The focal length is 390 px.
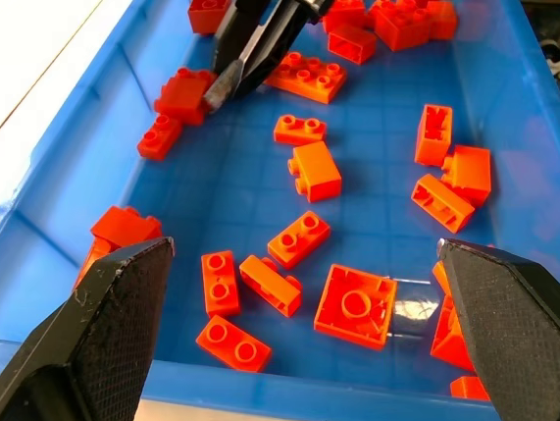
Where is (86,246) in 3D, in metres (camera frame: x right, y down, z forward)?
(-0.098, 0.018, 0.192)

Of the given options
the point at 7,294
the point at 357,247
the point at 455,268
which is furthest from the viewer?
the point at 357,247

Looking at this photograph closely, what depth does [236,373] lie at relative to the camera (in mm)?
115

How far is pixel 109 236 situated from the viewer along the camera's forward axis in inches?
7.45

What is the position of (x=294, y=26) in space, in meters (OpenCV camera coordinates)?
(0.009, -0.114, 0.241)

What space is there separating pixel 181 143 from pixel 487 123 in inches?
7.31

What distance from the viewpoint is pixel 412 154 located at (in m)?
0.234

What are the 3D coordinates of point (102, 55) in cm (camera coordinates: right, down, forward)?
(-9.7, -8.5, 21.0)

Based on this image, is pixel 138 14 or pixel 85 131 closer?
pixel 85 131

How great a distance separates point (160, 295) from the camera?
8.8cm

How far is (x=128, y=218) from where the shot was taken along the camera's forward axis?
198 millimetres

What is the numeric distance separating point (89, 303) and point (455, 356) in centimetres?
14.8

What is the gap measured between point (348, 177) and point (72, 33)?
29.1 cm

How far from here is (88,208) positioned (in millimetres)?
193

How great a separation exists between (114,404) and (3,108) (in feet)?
1.013

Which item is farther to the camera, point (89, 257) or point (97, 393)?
point (89, 257)

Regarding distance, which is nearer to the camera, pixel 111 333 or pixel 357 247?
pixel 111 333

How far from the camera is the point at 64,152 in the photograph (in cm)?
17.7

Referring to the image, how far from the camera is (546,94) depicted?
0.179 metres

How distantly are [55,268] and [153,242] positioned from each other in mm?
112

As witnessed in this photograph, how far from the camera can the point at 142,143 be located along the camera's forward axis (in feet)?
0.782

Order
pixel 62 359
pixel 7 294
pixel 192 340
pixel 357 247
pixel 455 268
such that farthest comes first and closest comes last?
pixel 357 247
pixel 192 340
pixel 7 294
pixel 455 268
pixel 62 359

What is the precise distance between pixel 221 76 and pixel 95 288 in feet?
0.723
